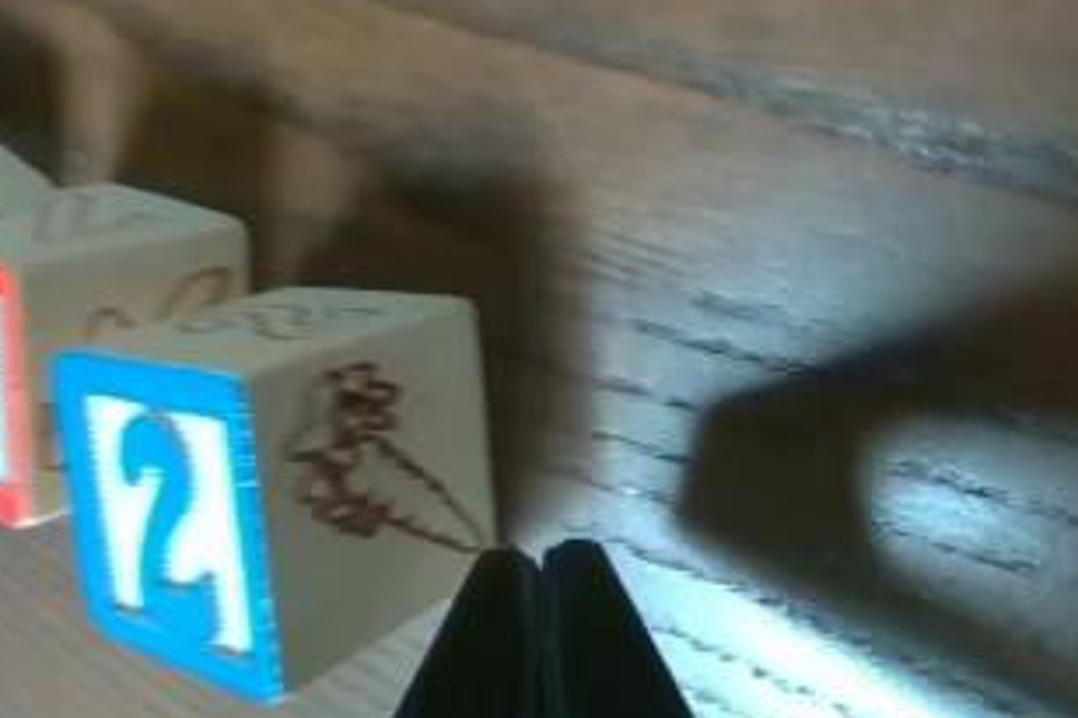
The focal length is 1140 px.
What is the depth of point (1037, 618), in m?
0.085
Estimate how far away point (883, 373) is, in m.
0.090
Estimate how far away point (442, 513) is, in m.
0.111
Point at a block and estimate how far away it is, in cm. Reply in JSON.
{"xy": [274, 425], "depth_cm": 9.5}
